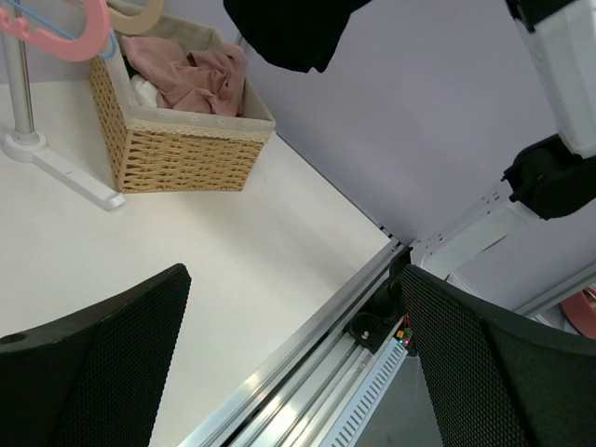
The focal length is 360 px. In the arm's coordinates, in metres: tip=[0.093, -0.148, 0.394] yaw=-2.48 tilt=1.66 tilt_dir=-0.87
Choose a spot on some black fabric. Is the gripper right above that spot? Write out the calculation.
Black fabric: at (294, 33)
Spot straight below the gripper: below the image
Gap right in the image ≈ -0.004 m
Gap up in the image ≈ 0.330 m
Image right, in the arm's axes = (cos(yaw), sin(yaw)) = (cos(-2.48), sin(-2.48)) = (-0.789, -0.614)
Image up, in the arm's axes = (-sin(yaw), cos(yaw)) = (0.614, -0.789)
Move = gap right · image right + gap up · image up = -0.004 · (-0.789, -0.614) + 0.330 · (0.614, -0.789) = (0.206, -0.258) m
Target = tip + move = (0.093, -0.148) + (0.206, -0.258) = (0.299, -0.406) m
Distance to move = √(0.206² + (-0.258)²) = 0.330 m
Lined up (within 0.02 m)? 0.330 ≥ 0.02, so no
